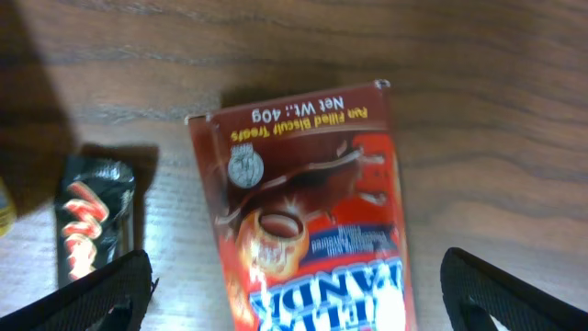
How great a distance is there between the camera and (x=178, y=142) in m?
0.13

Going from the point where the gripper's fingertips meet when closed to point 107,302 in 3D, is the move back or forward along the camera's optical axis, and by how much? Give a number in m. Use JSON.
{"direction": "back", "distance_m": 0.018}

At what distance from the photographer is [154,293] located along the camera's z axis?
144 millimetres

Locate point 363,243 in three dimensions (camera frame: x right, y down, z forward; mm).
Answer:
(25, 28, 104)

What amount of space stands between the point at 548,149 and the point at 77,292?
204mm

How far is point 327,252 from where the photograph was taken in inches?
4.06

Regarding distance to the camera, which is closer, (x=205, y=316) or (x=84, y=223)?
(x=84, y=223)

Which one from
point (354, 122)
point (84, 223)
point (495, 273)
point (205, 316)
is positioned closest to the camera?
point (495, 273)

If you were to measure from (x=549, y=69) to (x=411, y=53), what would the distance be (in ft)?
0.24

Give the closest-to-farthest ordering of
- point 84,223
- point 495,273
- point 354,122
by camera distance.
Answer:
point 495,273
point 354,122
point 84,223

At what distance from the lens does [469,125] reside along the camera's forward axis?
145mm

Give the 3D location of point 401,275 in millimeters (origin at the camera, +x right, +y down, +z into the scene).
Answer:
(41, 41, 110)

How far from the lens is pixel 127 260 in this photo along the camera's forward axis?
3.35 inches

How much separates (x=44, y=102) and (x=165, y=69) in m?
0.05

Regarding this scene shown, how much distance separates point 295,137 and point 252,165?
16 mm

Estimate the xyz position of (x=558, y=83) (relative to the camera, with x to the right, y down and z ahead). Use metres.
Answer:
(0.132, -0.040, 0.146)

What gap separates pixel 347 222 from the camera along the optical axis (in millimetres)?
102

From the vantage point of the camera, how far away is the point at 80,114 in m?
0.13

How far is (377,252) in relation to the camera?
10.6cm

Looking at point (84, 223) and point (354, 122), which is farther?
point (84, 223)

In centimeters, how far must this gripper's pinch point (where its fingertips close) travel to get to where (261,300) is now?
2.0

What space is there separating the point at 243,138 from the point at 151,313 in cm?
11.0

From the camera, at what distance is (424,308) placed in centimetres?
16.1

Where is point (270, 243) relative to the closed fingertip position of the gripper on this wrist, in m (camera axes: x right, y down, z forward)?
(-0.007, -0.008, 0.006)

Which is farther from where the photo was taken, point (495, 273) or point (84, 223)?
point (84, 223)

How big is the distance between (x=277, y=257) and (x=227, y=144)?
0.04 metres

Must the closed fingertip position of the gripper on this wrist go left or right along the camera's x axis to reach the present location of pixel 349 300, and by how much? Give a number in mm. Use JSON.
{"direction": "right", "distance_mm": 21}
